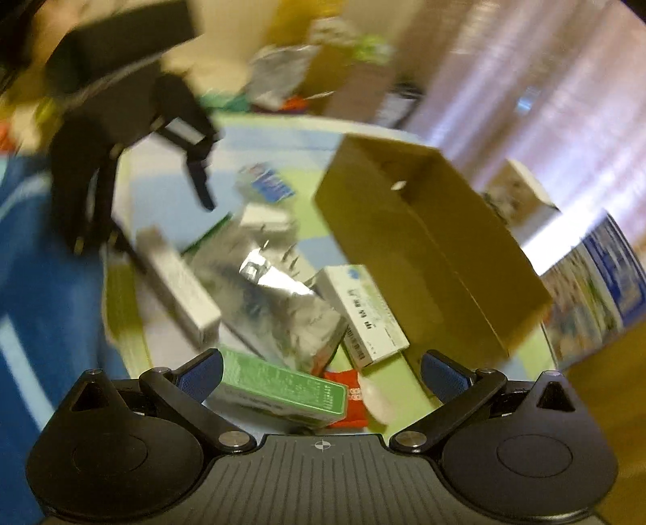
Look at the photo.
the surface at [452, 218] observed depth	48.4 cm.
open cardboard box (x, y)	[428, 242]
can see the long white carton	Yes.
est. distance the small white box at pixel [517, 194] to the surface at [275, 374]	58.9 cm.
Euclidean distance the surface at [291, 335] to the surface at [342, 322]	4.7 cm.
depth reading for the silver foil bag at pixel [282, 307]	26.1 cm.
